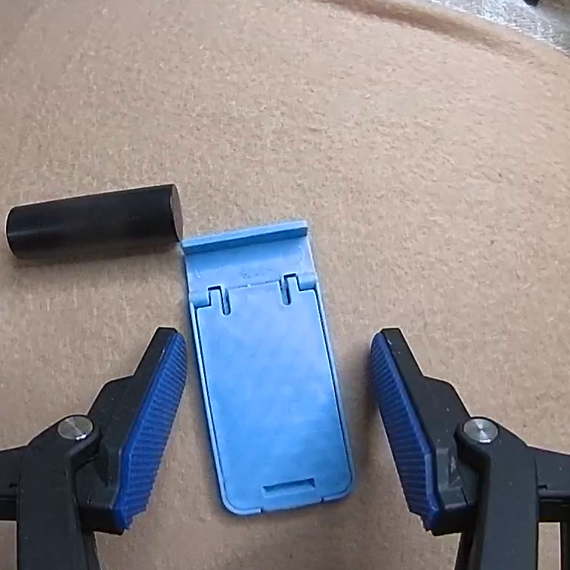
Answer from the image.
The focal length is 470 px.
Return the name of the smaller real object: the black cylinder or the blue phone stand near (270,366).
The black cylinder.
From the camera's view, to reach the black cylinder, which way must the blue phone stand near (270,366) travel horizontally?
Left.
Within the camera frame, is the black cylinder situated up or down from the blue phone stand near (270,366)?
Up.
